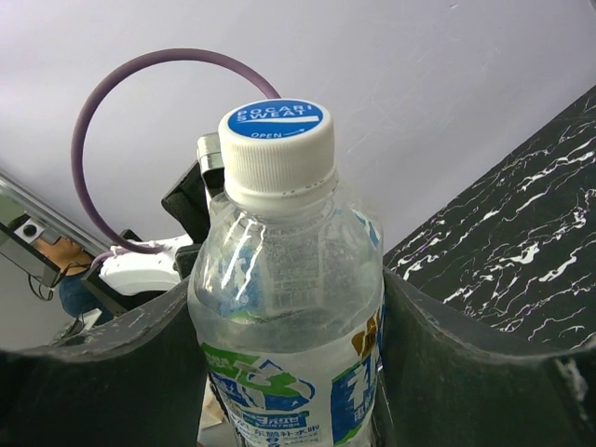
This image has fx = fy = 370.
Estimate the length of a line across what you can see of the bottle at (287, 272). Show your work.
Real size ≈ 5.9 cm
Opposite edges: (193, 272), (381, 272)
Size in the image = 381 - 193 = 188 px
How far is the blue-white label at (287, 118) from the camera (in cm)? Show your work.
Real size ≈ 2.5 cm
Opposite edges: (228, 122), (322, 116)
Size in the image = √((322 - 228)² + (122 - 116)²) = 94 px
Distance from the camera = focal length · real size / size in the image = 370 · 2.5 / 94 = 9.8 cm
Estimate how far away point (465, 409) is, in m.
0.062
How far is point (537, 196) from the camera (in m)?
0.585
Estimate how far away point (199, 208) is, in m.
0.281
